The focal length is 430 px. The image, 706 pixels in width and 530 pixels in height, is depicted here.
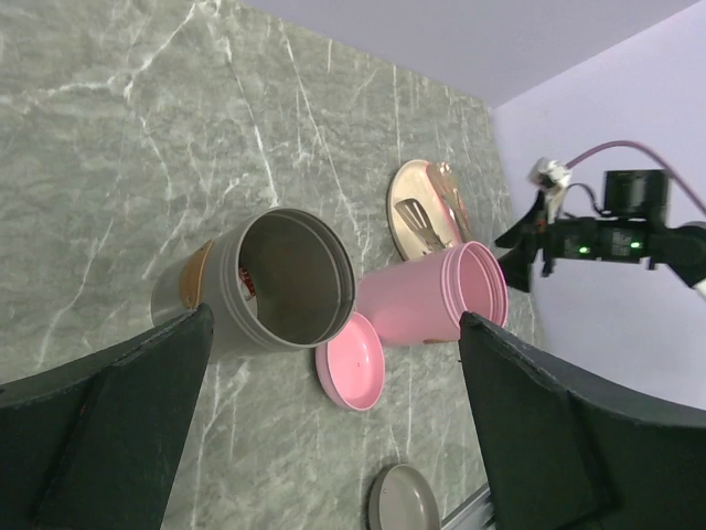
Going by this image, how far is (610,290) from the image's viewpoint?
0.87m

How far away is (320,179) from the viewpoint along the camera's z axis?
0.56 m

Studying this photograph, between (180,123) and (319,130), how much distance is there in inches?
7.67

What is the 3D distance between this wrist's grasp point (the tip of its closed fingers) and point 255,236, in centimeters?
22.1

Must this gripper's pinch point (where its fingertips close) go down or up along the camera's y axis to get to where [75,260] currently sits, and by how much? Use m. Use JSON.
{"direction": "up", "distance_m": 0.024}

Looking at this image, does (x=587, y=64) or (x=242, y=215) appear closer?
(x=242, y=215)

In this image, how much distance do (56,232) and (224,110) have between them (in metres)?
0.22

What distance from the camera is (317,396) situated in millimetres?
485

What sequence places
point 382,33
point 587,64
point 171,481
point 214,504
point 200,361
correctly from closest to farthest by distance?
point 171,481 → point 200,361 → point 214,504 → point 382,33 → point 587,64

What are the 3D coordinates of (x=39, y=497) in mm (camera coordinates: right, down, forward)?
(-51, 37, 70)

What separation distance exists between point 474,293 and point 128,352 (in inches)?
18.94

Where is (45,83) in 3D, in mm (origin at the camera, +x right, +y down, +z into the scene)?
(-260, -157, 364)

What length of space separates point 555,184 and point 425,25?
33.2 cm

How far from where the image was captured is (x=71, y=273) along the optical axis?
34.6 centimetres

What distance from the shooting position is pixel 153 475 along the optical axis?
10.8 cm

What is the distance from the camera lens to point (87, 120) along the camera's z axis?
1.246 ft

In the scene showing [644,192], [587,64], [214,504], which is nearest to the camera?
[214,504]

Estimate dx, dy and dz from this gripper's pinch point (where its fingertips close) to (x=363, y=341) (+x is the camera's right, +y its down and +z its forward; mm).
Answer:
(21, 74, 391)

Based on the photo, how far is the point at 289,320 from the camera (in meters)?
0.41

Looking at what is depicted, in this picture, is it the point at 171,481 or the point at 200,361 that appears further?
the point at 200,361

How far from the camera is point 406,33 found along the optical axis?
68.0 centimetres

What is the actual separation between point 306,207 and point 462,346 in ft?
1.35

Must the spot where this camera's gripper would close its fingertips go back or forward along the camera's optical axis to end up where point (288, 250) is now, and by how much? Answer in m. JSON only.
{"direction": "forward", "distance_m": 0.226}

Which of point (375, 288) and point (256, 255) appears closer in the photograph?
point (256, 255)

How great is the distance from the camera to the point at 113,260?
37.0 centimetres

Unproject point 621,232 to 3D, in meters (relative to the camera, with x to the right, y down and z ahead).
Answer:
(0.343, -0.045, 0.543)

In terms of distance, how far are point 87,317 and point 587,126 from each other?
0.94 m
